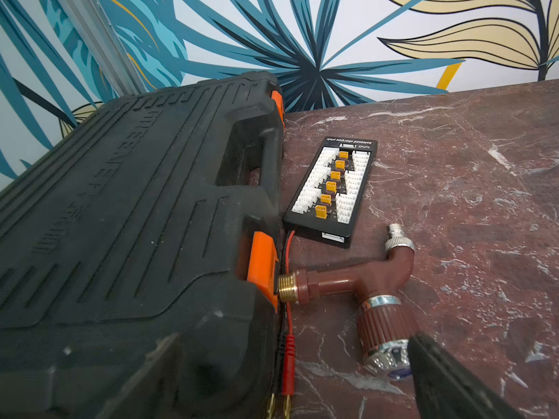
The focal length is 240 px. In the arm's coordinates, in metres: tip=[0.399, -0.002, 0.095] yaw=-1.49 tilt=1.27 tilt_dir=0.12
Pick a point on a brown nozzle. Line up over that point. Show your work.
Brown nozzle: at (375, 280)
Where the gripper would land: (309, 388)
Error right in the image ~ 0.051 m
Error up in the image ~ 0.053 m
Image right, in the arm's axes = (cos(yaw), sin(yaw)) = (cos(-1.49), sin(-1.49)) = (0.081, -0.997)
Image up, in the arm's axes = (-sin(yaw), cos(yaw)) = (0.997, 0.081)
Move = error right * image right + error up * image up = 0.051 * (0.081, -0.997) + 0.053 * (0.997, 0.081) = (0.057, -0.047) m
Goal = tip + move = (0.399, -0.002) + (0.057, -0.047) = (0.456, -0.049) m
Length of the move = sqrt(0.057**2 + (-0.047)**2) = 0.074 m
Lined up to begin with (within 0.02 m)? 0.074 >= 0.02, so no
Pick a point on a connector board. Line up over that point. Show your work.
Connector board: at (323, 208)
Where the gripper would land: (309, 388)
Error right in the image ~ 0.022 m
Error up in the image ~ 0.129 m
Image right, in the arm's axes = (cos(yaw), sin(yaw)) = (cos(-1.49), sin(-1.49)) = (0.081, -0.997)
Image up, in the arm's axes = (-sin(yaw), cos(yaw)) = (0.997, 0.081)
Move = error right * image right + error up * image up = 0.022 * (0.081, -0.997) + 0.129 * (0.997, 0.081) = (0.130, -0.011) m
Goal = tip + move = (0.399, -0.002) + (0.130, -0.011) = (0.529, -0.013) m
Length of the move = sqrt(0.130**2 + (-0.011)**2) = 0.130 m
Lined up to begin with (within 0.02 m)? 0.130 >= 0.02, so no
